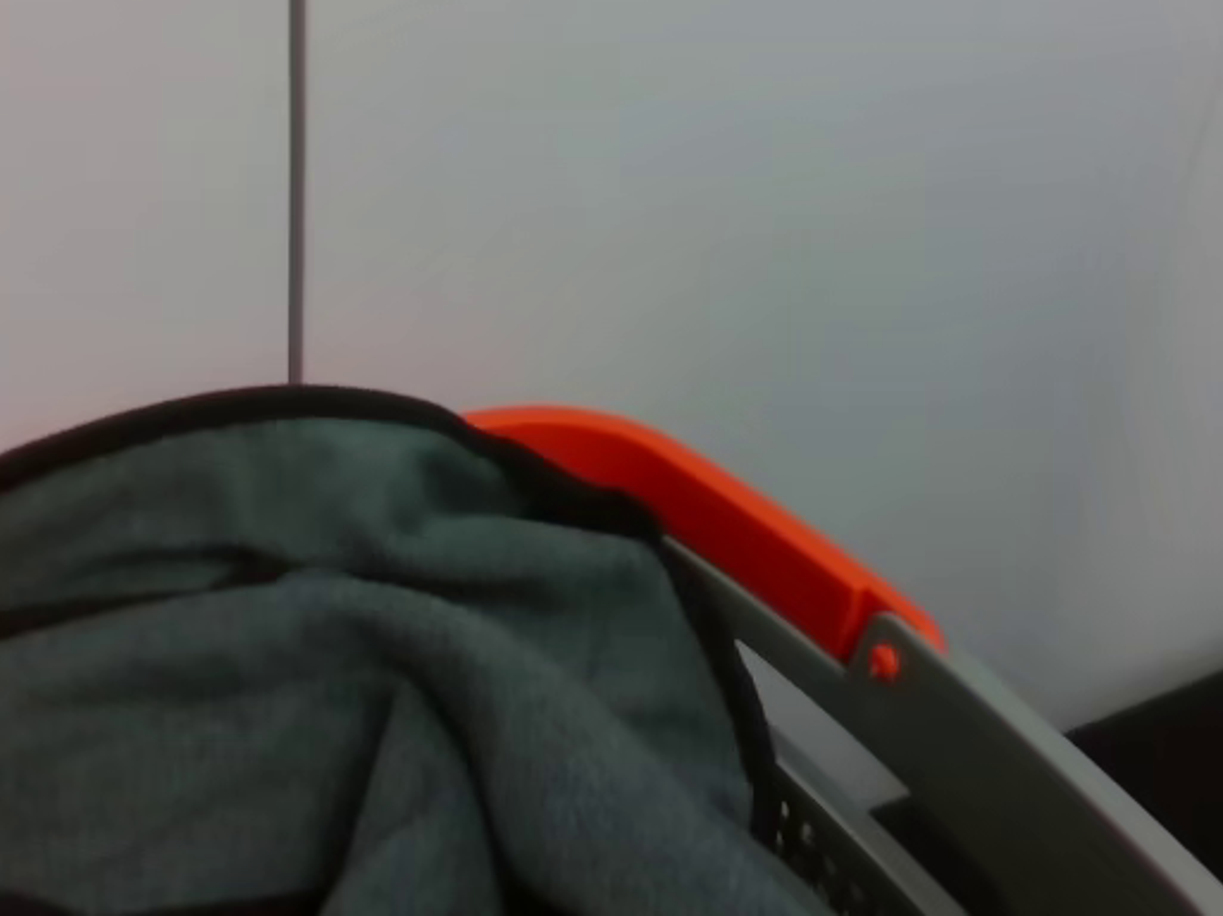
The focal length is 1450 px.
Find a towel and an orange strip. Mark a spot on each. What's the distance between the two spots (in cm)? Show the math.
Towel: pixel (261, 700), depth ≈ 31.3 cm
Orange strip: pixel (690, 497), depth ≈ 40.7 cm
Difference across the image ≈ 10.3 cm
Depth difference = 40.7 - 31.3 = 9.4 cm
Distance = √(difference across the image² + depth difference²) = √(10.3² + 9.4²) = 13.9 cm
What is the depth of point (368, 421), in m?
0.377
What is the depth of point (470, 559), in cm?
36.6
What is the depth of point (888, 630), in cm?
35.3
